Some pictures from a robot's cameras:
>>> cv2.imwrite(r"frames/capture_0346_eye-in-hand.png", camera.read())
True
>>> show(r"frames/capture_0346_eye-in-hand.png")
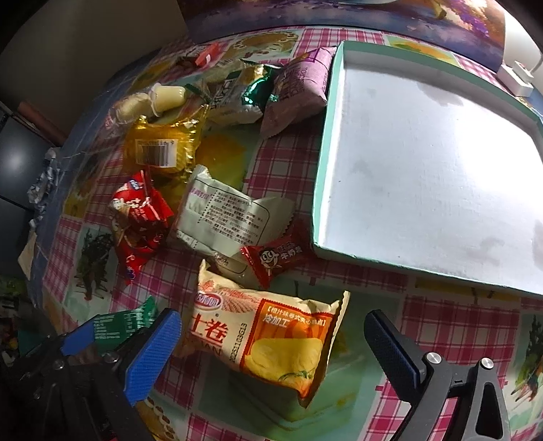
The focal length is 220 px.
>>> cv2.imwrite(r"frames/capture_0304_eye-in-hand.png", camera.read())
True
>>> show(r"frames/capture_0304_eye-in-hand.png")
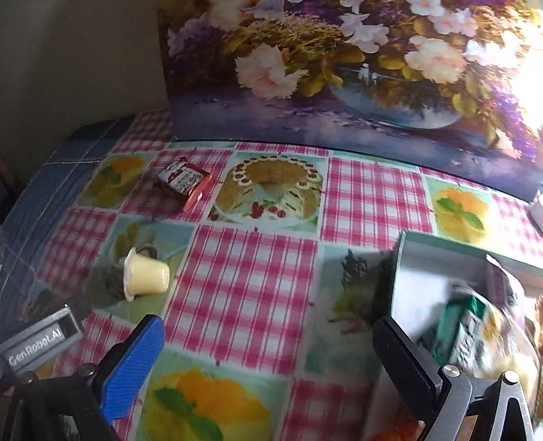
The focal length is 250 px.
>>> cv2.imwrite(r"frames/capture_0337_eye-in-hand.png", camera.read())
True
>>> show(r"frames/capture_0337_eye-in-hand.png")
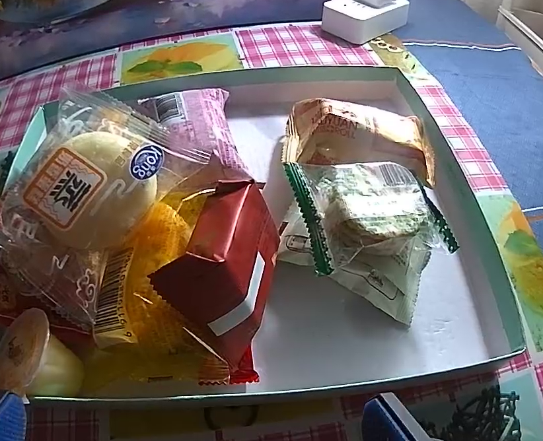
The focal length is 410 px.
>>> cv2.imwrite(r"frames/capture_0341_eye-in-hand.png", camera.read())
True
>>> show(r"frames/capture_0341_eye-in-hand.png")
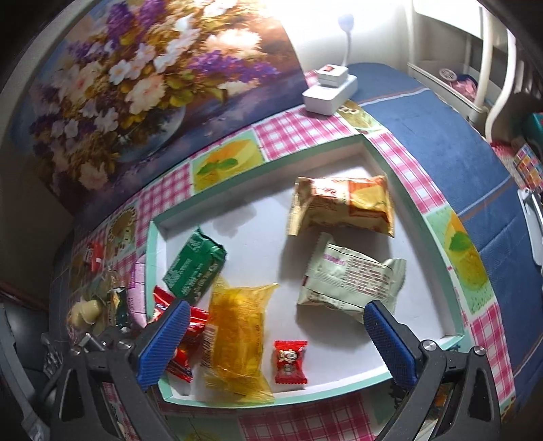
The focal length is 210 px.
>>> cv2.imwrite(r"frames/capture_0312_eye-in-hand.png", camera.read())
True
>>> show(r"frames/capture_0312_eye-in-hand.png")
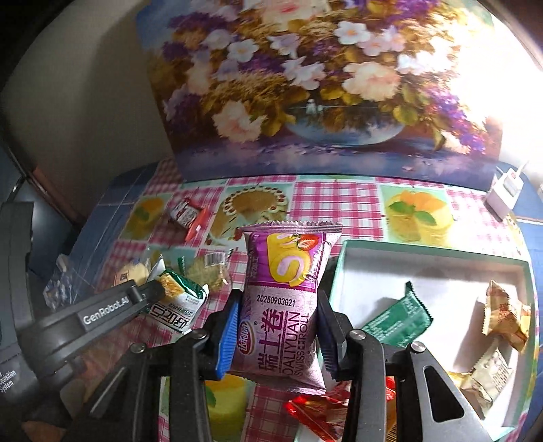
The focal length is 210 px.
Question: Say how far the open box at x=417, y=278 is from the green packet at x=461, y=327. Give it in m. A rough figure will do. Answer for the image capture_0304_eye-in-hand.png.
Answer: The green packet at x=461, y=327 lies at a distance from the open box at x=417, y=278 of about 0.08 m.

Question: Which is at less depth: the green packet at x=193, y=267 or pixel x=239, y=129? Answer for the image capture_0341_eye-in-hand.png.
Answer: Out of the green packet at x=193, y=267 and pixel x=239, y=129, closest to the camera is the green packet at x=193, y=267.

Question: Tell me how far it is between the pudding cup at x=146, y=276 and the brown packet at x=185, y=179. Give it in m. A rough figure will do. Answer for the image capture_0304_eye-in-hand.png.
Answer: The distance separating the pudding cup at x=146, y=276 and the brown packet at x=185, y=179 is roughly 0.12 m.

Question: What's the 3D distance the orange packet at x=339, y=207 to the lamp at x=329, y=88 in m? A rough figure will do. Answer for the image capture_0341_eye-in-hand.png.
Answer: The estimated distance from the lamp at x=329, y=88 to the orange packet at x=339, y=207 is 0.22 m.

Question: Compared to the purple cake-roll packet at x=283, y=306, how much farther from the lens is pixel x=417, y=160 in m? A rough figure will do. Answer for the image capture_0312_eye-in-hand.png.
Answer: Pixel x=417, y=160 is more remote from the camera than the purple cake-roll packet at x=283, y=306 by 0.14 m.

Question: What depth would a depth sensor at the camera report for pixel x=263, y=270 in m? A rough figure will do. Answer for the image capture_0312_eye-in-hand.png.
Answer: In camera coordinates, pixel x=263, y=270 has a depth of 0.11 m.

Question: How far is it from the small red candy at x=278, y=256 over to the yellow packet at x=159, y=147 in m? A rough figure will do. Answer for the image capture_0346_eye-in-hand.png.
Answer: The small red candy at x=278, y=256 and the yellow packet at x=159, y=147 sit about 0.13 m from each other.

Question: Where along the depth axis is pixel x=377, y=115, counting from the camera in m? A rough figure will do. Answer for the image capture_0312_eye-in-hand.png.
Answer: The distance between the lens and pixel x=377, y=115 is 0.22 m.

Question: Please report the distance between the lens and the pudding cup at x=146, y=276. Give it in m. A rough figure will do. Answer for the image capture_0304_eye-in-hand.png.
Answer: From the lens, the pudding cup at x=146, y=276 is about 0.19 m away.

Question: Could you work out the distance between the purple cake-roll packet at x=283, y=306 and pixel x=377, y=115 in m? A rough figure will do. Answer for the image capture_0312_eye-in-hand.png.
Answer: Pixel x=377, y=115 lies at a distance from the purple cake-roll packet at x=283, y=306 of about 0.27 m.

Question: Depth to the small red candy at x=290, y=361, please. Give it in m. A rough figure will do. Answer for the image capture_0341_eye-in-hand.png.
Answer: The small red candy at x=290, y=361 appears at a camera distance of 0.15 m.

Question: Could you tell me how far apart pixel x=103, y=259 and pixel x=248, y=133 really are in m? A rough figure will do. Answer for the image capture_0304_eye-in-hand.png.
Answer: The Euclidean distance from pixel x=103, y=259 to pixel x=248, y=133 measures 0.24 m.

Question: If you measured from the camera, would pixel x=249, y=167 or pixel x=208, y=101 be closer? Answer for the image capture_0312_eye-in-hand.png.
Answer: Depth-wise, of pixel x=249, y=167 and pixel x=208, y=101, the nearer is pixel x=208, y=101.

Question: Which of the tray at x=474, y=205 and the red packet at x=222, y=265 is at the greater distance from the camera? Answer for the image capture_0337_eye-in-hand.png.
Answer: Comparing the tray at x=474, y=205 with the red packet at x=222, y=265, the object at greater depth is the tray.

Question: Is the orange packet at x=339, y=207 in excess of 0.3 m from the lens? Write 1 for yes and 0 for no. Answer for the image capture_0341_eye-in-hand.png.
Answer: 0

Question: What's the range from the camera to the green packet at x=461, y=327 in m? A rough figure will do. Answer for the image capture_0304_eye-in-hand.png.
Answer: The z-distance from the camera to the green packet at x=461, y=327 is 0.12 m.

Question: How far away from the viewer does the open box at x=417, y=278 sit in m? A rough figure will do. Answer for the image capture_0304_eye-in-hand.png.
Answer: The z-distance from the camera to the open box at x=417, y=278 is 0.19 m.

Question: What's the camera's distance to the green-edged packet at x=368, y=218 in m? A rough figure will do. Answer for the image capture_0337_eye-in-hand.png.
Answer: The distance from the camera to the green-edged packet at x=368, y=218 is 0.19 m.

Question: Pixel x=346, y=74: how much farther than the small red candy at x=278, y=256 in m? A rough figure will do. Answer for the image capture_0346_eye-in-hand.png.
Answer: Subtracting the depth of the small red candy at x=278, y=256 from that of pixel x=346, y=74 gives 0.06 m.

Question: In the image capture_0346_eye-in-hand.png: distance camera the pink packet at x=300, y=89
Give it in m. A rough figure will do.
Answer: The camera sees the pink packet at x=300, y=89 at a depth of 0.14 m.

